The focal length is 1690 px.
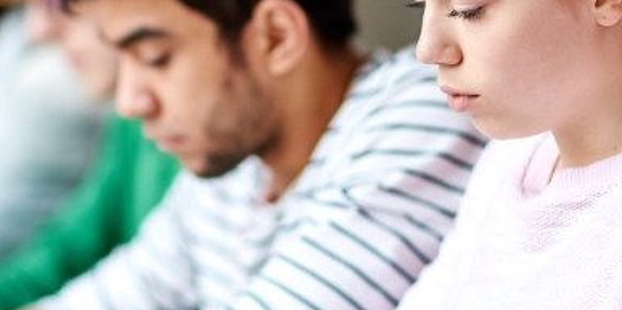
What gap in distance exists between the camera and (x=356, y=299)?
4.45 ft

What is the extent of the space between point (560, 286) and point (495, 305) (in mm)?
64

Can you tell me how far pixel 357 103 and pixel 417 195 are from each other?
0.52 feet

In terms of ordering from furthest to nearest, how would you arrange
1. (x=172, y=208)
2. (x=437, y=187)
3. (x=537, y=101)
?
(x=172, y=208)
(x=437, y=187)
(x=537, y=101)

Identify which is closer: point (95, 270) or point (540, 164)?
point (540, 164)

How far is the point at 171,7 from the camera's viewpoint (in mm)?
1544

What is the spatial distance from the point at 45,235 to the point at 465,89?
1.28 m

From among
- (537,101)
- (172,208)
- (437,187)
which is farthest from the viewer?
(172,208)

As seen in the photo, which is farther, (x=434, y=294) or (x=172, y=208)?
(x=172, y=208)

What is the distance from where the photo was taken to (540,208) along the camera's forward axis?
116 cm

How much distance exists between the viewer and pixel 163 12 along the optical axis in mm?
1545

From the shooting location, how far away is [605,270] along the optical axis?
1.09m

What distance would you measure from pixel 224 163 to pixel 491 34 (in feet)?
1.75

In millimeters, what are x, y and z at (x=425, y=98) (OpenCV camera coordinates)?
(96, -47, 1434)

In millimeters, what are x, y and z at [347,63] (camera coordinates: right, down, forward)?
(35, -88, 1626)

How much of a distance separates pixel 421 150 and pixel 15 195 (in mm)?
1271

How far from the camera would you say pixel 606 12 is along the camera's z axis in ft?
3.63

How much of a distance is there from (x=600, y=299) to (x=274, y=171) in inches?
23.4

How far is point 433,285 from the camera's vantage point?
50.2 inches

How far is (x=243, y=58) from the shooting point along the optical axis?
5.14 feet

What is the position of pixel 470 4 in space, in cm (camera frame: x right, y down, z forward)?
(10, -10, 110)

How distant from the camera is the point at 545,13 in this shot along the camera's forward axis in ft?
3.61
